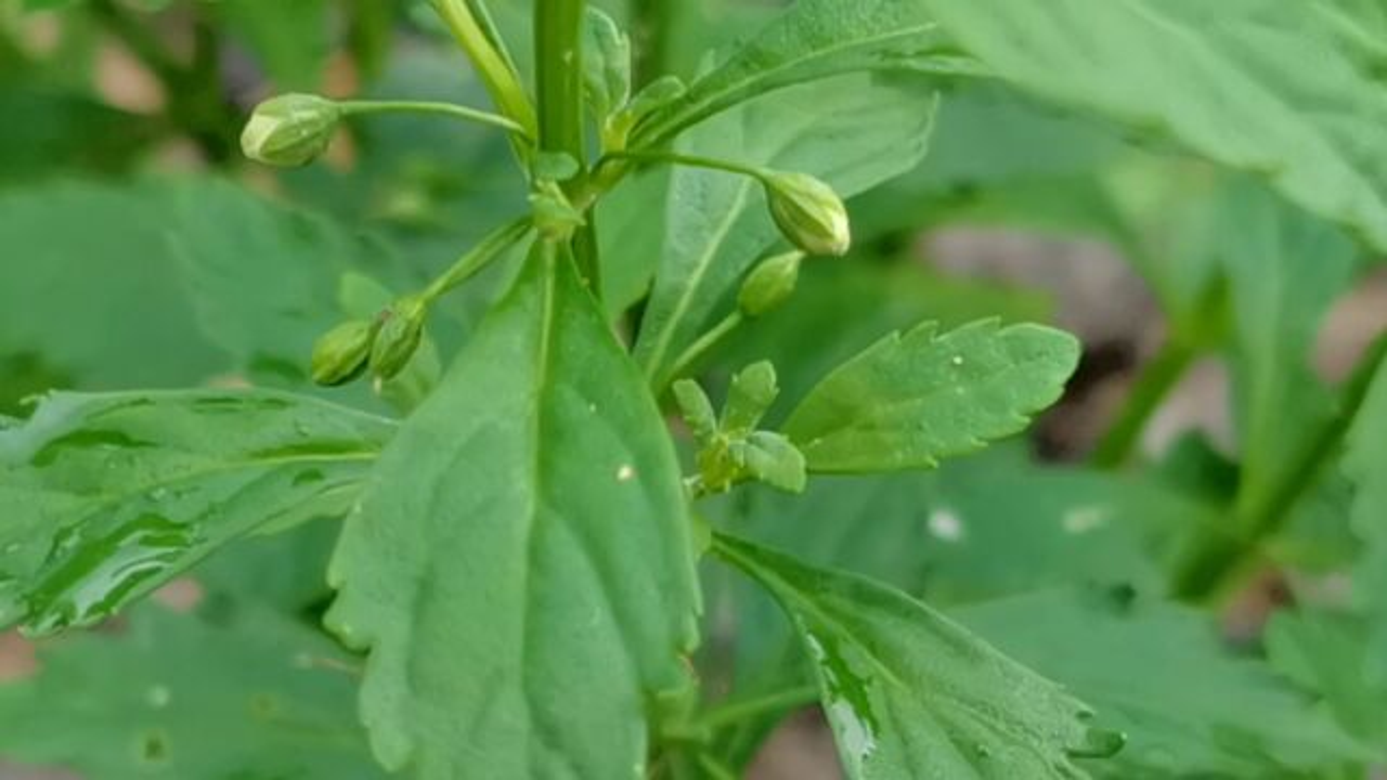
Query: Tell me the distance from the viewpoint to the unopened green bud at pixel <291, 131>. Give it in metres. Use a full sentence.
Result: Seen from the camera, the unopened green bud at pixel <291, 131> lies at a depth of 0.129 m.
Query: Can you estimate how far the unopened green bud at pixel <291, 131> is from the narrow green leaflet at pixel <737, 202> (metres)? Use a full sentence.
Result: The estimated distance from the unopened green bud at pixel <291, 131> to the narrow green leaflet at pixel <737, 202> is 0.025 m.
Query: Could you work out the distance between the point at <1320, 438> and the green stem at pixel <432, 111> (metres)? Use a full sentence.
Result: Measured in 3D, the distance from the point at <1320, 438> to the green stem at pixel <432, 111> is 0.065 m.
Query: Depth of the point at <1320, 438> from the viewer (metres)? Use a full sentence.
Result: The point at <1320, 438> lies at roughly 0.181 m from the camera.
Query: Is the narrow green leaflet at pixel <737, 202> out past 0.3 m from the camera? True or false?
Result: False
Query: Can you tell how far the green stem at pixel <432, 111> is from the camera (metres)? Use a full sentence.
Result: Along the camera's viewing axis, the green stem at pixel <432, 111> is 0.130 m out.
